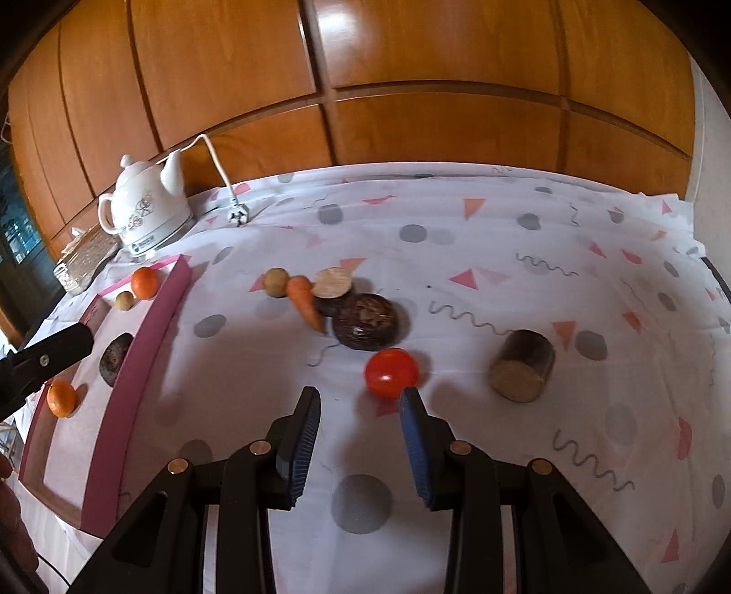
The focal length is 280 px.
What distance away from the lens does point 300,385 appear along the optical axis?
16.8cm

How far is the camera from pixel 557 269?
0.215 metres

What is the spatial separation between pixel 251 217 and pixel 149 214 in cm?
18.5

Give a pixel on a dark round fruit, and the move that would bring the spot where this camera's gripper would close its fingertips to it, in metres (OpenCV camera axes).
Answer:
(367, 321), offset (0.004, -0.035, 0.046)

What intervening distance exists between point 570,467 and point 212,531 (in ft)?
0.644

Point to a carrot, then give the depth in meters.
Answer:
(305,302), 0.209 meters

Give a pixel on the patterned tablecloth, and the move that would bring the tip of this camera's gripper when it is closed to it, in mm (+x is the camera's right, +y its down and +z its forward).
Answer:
(526,256), offset (161, -97, 104)

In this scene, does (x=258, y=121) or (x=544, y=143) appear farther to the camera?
(x=258, y=121)

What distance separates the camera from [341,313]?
0.183 metres

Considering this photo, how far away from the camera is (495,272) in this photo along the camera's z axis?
0.223 meters

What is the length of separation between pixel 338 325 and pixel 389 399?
58mm

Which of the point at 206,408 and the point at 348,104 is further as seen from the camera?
the point at 348,104

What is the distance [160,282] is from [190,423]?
0.716ft

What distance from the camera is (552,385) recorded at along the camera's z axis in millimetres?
141

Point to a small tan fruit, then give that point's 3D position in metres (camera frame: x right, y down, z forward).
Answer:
[277, 282], at (-0.066, -0.029, 0.221)

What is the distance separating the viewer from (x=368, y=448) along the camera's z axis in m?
0.135

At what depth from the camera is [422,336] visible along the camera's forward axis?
18.5 centimetres

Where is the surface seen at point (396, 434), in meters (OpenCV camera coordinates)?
(0.020, 0.061, 0.139)

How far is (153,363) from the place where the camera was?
19.2 centimetres

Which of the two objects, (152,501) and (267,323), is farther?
(267,323)

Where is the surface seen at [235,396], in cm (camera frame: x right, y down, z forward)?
(-8.0, 5.1, 16.6)

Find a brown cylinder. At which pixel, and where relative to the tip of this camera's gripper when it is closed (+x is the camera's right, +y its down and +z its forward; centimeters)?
(523, 366), offset (8.2, -1.3, -0.6)

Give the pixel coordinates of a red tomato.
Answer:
[392, 373]
